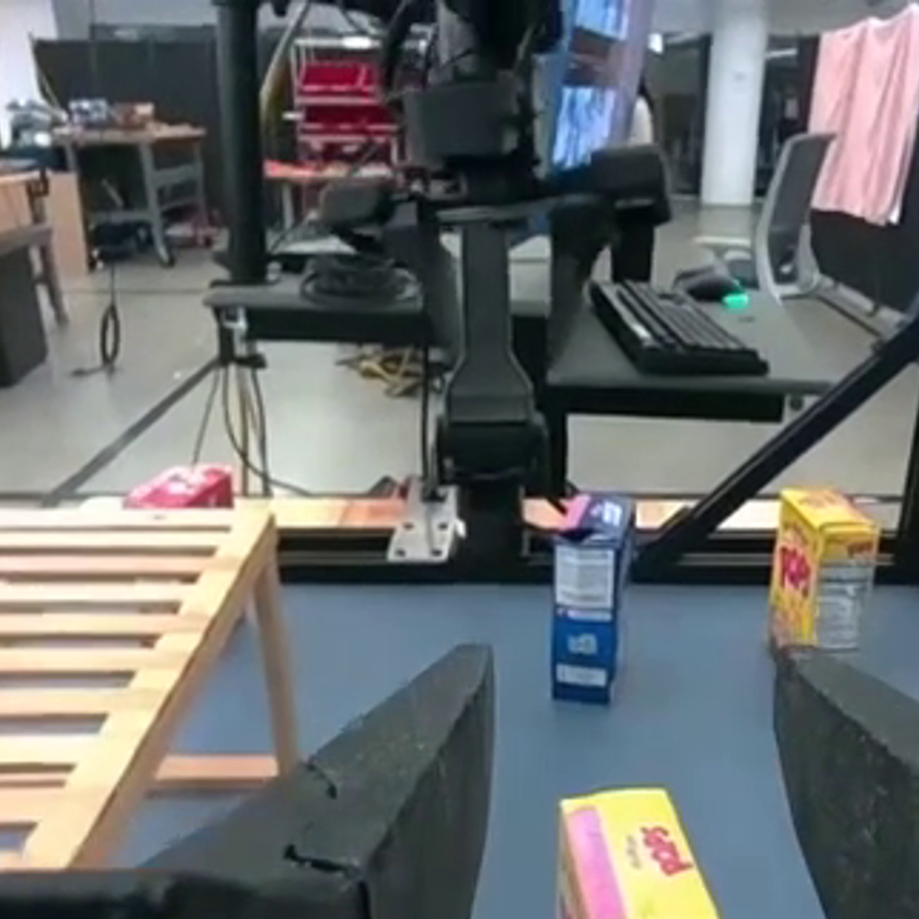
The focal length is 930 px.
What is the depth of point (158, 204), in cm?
552.4
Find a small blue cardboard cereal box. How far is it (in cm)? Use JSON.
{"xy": [592, 555], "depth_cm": 57.1}
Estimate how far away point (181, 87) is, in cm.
521.2
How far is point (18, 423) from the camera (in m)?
3.50
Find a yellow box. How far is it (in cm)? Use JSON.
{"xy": [637, 911], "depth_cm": 30.0}
